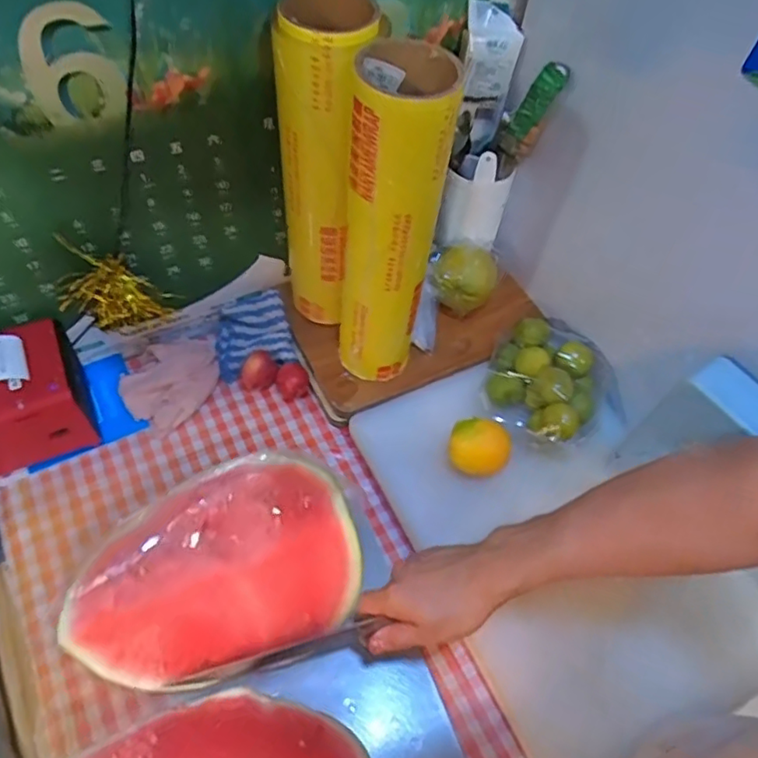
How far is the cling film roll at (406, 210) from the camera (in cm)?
59.8
